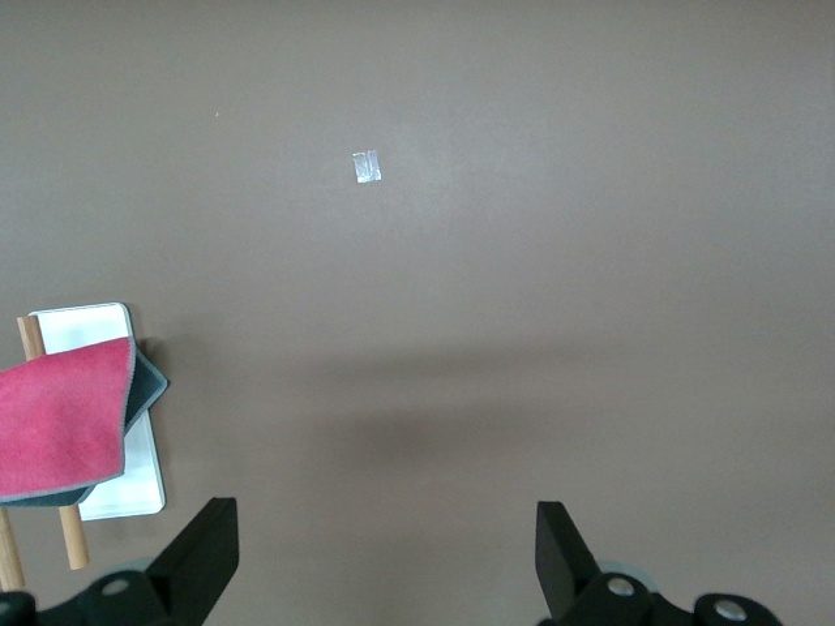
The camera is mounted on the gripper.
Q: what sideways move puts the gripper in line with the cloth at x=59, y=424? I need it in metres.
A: left: 0.315 m
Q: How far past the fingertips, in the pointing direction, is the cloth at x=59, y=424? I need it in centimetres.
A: 28.0 cm
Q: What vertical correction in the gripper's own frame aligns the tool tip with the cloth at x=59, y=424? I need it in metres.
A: down: 0.057 m
